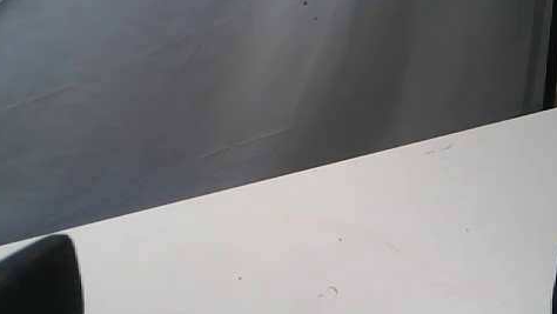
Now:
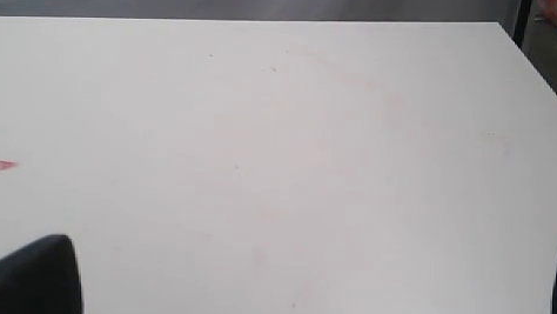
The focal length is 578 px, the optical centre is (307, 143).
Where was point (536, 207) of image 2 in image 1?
out of view
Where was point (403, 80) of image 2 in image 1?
[521, 268]
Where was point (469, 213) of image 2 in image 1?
out of view
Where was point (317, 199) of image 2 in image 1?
out of view
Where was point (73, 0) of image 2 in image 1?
[31, 106]
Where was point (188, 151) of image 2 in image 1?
out of view
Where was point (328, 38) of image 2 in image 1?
[385, 191]
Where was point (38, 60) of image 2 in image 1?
out of view
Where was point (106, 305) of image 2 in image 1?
out of view
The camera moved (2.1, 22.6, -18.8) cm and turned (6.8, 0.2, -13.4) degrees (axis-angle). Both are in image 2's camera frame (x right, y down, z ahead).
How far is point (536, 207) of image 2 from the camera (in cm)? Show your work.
Match in image 1: out of view, so can't triangulate
Depth by eye: about 42.2 cm
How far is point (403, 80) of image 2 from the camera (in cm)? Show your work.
Match in image 1: (521, 268)
Lens distortion: small
Corrected for the turn = (521, 268) rotated by (-6.8, -0.2, 13.4) degrees = (483, 390)
Disparity in y = 390 - 80 = 310 px
Pixels from centre = 390 - 143 = 247 px
Depth = (focal length * move down - pixels from centre * move ahead) / disparity = (578 * 22.6 - 247 * (-18.8)) / 310 = (13062.8 - (-4643.6)) / 310 = 17706.4 / 310 = 57.1 cm
